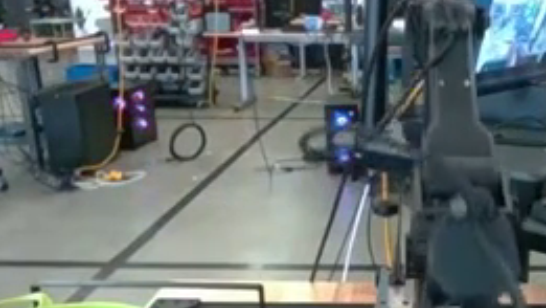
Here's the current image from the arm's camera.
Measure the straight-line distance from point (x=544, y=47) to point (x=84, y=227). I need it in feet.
8.5
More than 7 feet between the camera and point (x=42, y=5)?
yes
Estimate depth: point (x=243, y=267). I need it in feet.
9.0
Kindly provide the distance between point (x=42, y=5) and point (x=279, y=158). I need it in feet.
6.5
